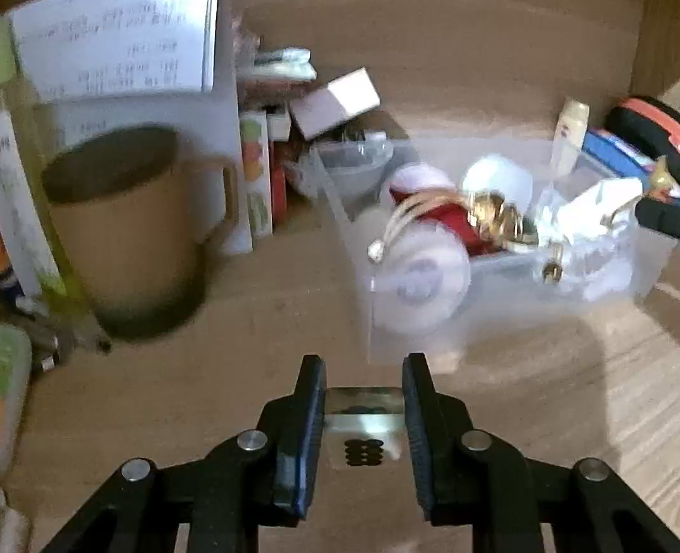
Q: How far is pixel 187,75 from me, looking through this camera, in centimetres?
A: 16.8cm.
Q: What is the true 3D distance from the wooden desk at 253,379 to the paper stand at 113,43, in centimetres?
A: 20.4cm.
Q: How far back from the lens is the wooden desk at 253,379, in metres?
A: 0.215m.
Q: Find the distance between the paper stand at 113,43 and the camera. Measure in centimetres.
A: 15.5cm.
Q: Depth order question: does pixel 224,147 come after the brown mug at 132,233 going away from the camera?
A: Yes.
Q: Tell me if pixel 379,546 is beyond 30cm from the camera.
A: No.
